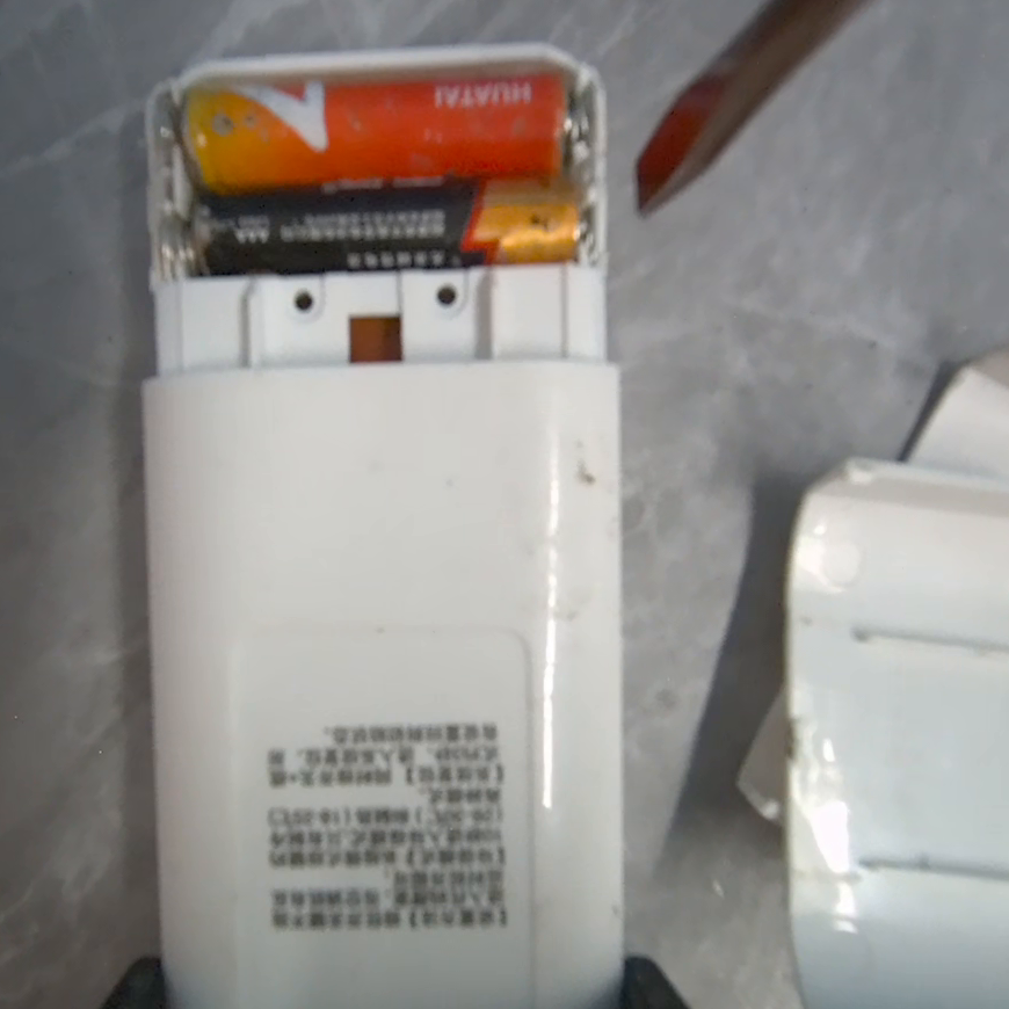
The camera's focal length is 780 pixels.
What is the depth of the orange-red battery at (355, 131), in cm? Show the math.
Real span ≈ 4.2 cm
Edge pixels: (185, 139), (563, 123)
Apparent span = √((563 − 185)² + (139 − 123)²) = 378 px
Distance from the camera = focal length × real span ÷ apparent span = 780 × 4.2 ÷ 378 = 8.7 cm
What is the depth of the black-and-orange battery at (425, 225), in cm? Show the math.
Real span ≈ 4.4 cm
Edge pixels: (195, 237), (581, 218)
Apparent span = √((581 − 195)² + (237 − 218)²) = 386 px
Distance from the camera = focal length × real span ÷ apparent span = 780 × 4.4 ÷ 386 = 8.9 cm
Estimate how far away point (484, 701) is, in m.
0.084
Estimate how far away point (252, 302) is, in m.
0.086
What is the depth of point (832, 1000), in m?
0.080
